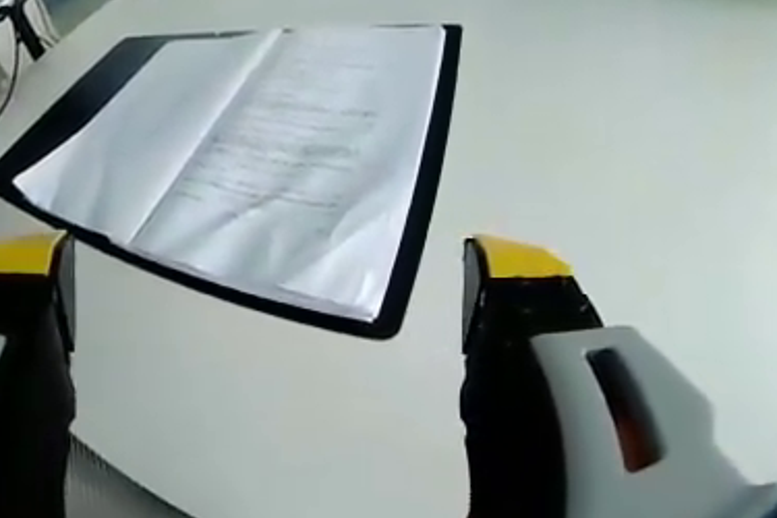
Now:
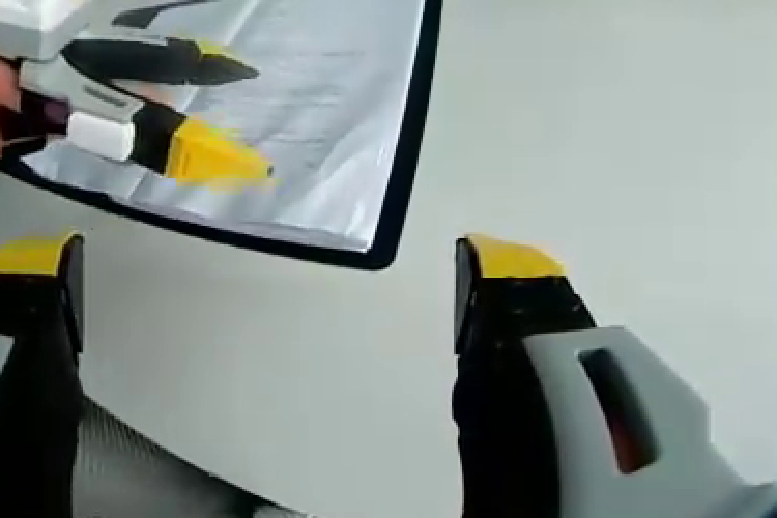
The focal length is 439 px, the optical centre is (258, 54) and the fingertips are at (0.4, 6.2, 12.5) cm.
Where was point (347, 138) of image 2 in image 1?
[359, 206]
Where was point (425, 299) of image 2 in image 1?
[430, 371]
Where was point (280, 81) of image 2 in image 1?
[292, 137]
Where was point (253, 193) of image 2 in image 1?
[261, 254]
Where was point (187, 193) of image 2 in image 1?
[192, 245]
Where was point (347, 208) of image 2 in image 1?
[356, 278]
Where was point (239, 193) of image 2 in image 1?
[246, 252]
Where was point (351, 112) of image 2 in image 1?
[363, 179]
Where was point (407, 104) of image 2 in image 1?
[419, 174]
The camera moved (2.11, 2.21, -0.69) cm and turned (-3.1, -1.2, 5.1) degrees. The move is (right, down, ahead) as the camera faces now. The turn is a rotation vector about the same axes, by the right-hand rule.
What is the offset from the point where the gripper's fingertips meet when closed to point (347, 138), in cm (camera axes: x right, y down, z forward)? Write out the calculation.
Same point in image 1: (359, 206)
Lens distortion: too large to triangulate
Depth by eye ≈ 27.0 cm
Right of the camera ≈ 5.6 cm
Down from the camera ≈ 5.3 cm
From the fingertips = (right, down, depth) - fingertips = (5.6, 5.3, 27.0) - (0.4, 6.2, 12.5) = (5.2, -0.9, 14.5) cm
Is that point where the fingertips would close? no
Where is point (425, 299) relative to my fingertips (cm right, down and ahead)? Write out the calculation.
Same point in image 1: (430, 371)
Lens distortion: too large to triangulate
Depth by eye ≈ 18.0 cm
Right of the camera ≈ 8.2 cm
Down from the camera ≈ 12.0 cm
From the fingertips = (right, down, depth) - fingertips = (8.2, 12.0, 18.0) - (0.4, 6.2, 12.5) = (7.8, 5.8, 5.5) cm
Is that point where the fingertips would close? no
